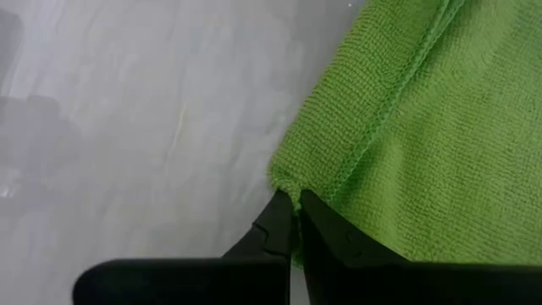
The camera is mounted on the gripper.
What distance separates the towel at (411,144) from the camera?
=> About 11.7 centimeters.
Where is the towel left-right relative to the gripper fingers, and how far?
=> 4.9 centimeters to the right.
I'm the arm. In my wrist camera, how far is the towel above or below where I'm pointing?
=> 1.8 centimeters up.
